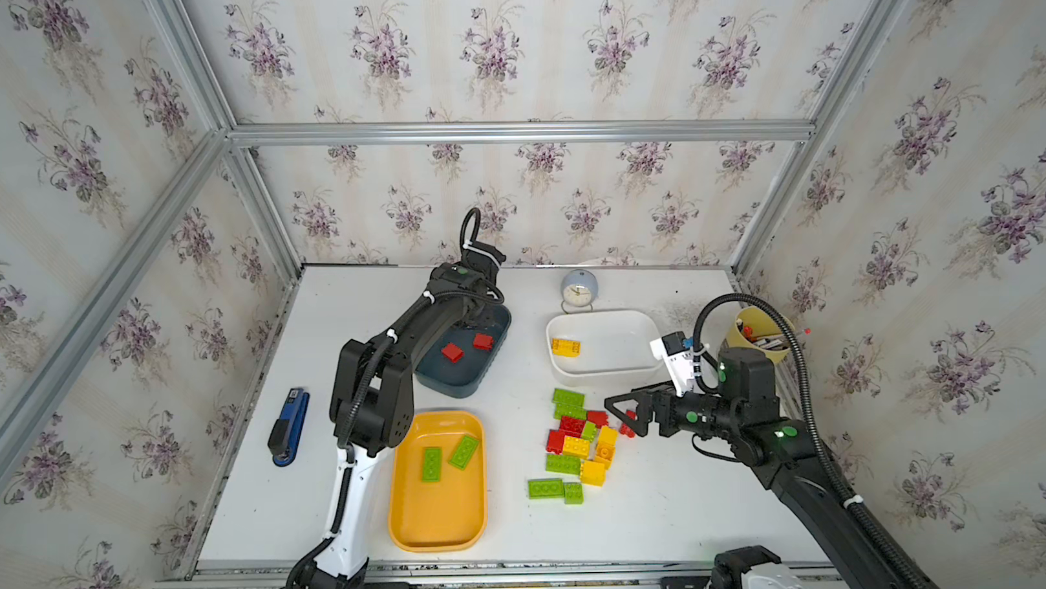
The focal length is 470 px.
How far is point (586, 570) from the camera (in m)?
0.804
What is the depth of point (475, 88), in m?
0.974
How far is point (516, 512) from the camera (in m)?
0.846
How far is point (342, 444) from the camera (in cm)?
61.1
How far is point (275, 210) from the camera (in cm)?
111.8
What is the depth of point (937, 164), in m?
0.756
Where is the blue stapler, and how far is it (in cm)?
(284, 440), 89.2 cm
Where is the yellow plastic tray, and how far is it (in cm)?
(439, 463), 91.0 cm
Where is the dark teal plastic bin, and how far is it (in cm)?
(462, 362), 105.2 cm
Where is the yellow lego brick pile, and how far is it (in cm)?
(592, 472), 86.5 cm
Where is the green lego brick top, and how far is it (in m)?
(565, 403), 0.980 m
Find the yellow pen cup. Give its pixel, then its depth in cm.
(755, 326), 96.0 cm
